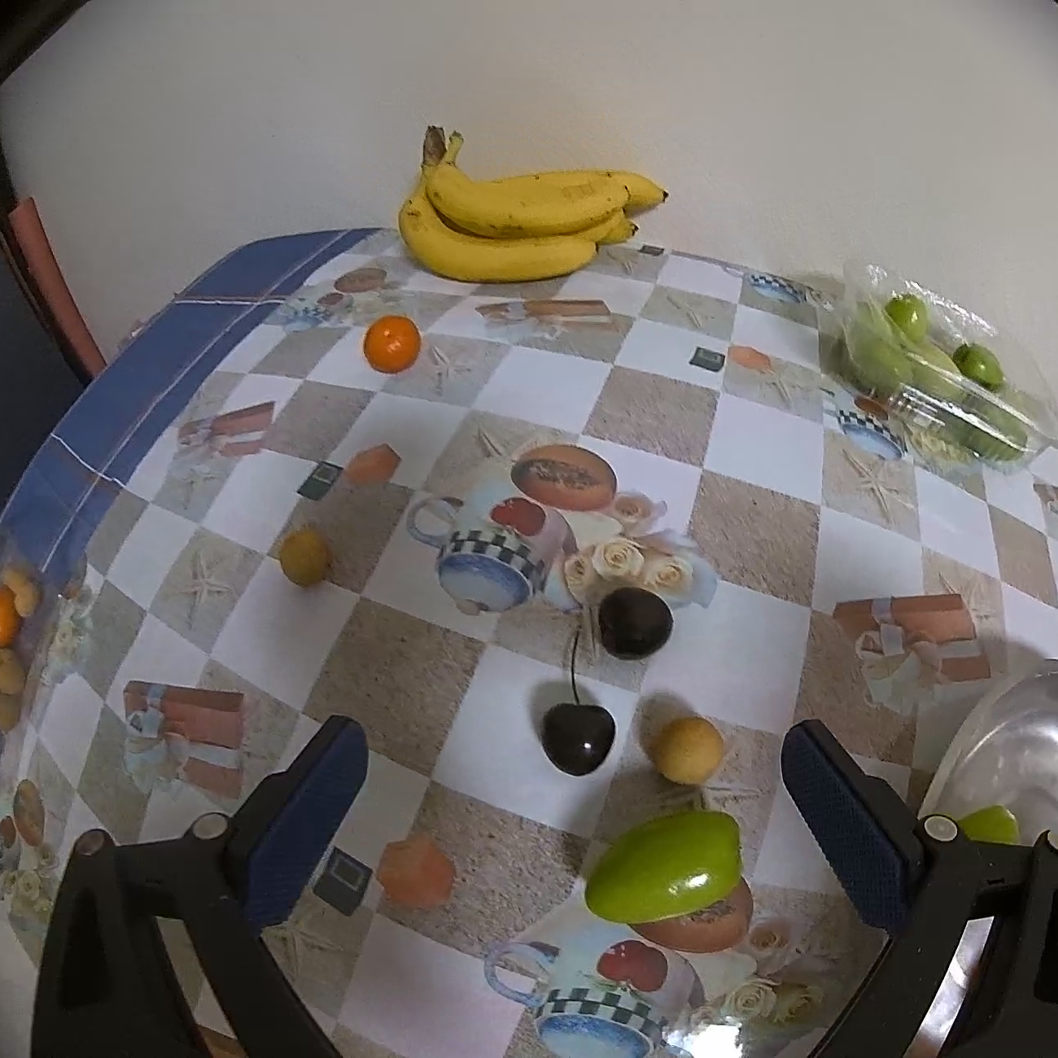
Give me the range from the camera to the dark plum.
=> The camera is 187 millimetres from the dark plum.
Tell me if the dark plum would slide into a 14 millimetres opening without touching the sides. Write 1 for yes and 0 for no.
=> 0
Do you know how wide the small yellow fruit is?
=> Around 27 millimetres across.
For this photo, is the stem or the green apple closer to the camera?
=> The green apple.
